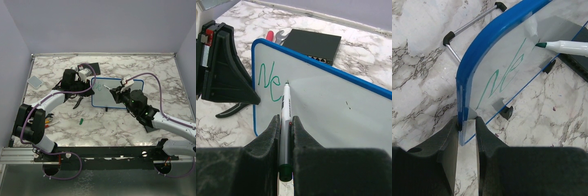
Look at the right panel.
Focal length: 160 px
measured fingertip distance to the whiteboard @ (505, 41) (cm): 9.2
